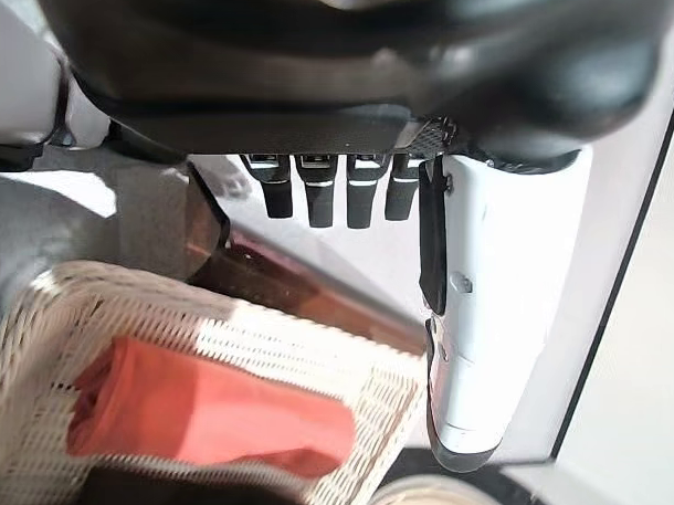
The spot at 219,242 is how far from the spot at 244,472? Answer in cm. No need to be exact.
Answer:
22
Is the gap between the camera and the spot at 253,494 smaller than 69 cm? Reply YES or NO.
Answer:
YES.
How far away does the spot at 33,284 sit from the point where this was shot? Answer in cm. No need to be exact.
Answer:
18
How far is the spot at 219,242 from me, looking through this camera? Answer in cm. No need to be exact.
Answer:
27
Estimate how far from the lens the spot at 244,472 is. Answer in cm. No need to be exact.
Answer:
33
